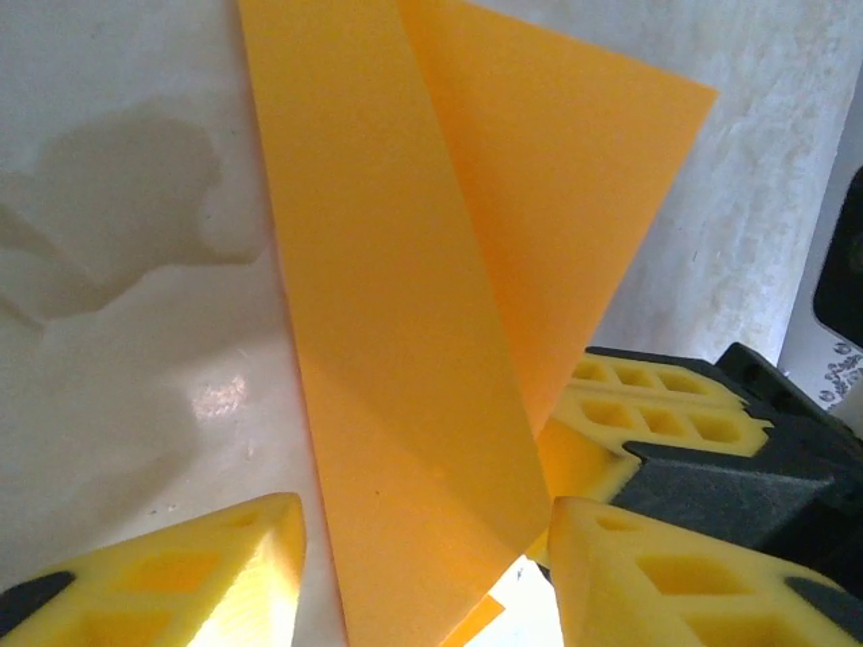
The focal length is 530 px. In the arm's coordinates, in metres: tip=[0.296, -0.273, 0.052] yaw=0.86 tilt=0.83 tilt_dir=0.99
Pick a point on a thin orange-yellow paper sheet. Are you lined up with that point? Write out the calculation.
Thin orange-yellow paper sheet: at (448, 430)
Where the gripper would land if lowered vertically: (315, 449)
Error right in the image: about 0.006 m
Error up in the image: about 0.016 m
Image right, in the arm's axes = (cos(yaw), sin(yaw)) = (cos(0.86), sin(0.86)) = (0.652, 0.758)
Image up, in the arm's axes = (-sin(yaw), cos(yaw)) = (-0.758, 0.652)
Move = error right * image right + error up * image up = 0.006 * (0.652, 0.758) + 0.016 * (-0.758, 0.652) = (-0.008, 0.015) m
Target = tip + move = (0.296, -0.273) + (-0.008, 0.015) = (0.288, -0.258) m
Length of the move = sqrt((-0.008)^2 + 0.015^2) = 0.017 m
Lined up (within 0.02 m)? 0.017 < 0.02, so yes
